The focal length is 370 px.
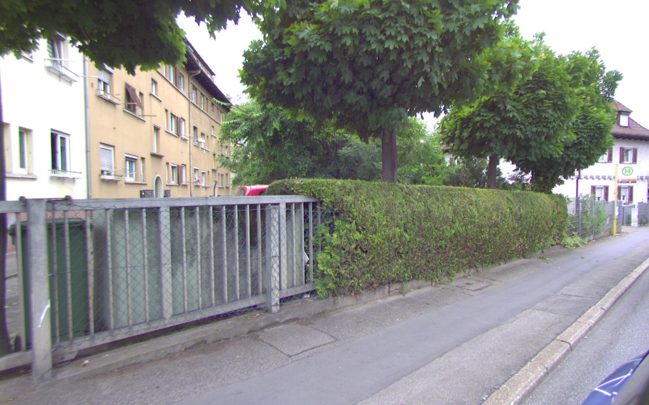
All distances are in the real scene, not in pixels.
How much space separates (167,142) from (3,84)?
19.8 m

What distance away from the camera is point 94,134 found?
13.0m

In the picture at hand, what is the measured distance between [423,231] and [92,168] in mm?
12050

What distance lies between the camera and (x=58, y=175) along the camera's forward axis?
1040cm

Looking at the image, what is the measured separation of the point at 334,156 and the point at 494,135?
6.97 metres

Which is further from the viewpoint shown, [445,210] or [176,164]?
[176,164]

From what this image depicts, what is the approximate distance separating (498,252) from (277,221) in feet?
19.4

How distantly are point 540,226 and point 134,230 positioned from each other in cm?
952

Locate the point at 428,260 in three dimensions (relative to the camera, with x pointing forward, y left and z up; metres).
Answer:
(5.94, -1.63, -0.89)

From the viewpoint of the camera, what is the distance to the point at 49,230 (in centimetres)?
249

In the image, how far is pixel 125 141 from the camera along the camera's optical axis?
1552cm

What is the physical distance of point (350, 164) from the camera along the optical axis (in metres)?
13.5

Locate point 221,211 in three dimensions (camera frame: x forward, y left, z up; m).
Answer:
(3.61, 1.02, -0.09)

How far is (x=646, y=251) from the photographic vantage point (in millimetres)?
11965

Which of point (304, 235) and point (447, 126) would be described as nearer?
point (304, 235)

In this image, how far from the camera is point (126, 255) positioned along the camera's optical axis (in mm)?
3002

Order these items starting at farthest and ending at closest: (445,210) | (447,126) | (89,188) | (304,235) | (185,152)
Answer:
(185,152) → (89,188) → (447,126) → (445,210) → (304,235)

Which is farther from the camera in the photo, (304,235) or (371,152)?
(371,152)

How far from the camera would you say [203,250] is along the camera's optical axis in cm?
359

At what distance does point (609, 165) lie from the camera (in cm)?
2871

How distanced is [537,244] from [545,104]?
3.72 meters

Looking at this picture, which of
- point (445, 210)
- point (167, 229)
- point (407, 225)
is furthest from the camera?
point (445, 210)

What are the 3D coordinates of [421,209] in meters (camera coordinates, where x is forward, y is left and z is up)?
(5.66, -1.46, -0.11)
